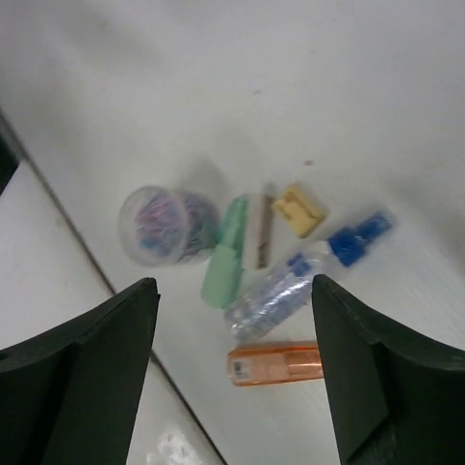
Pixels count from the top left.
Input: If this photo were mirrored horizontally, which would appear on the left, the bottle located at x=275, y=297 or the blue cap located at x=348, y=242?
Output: the blue cap
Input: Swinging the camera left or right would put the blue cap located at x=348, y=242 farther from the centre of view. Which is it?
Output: left
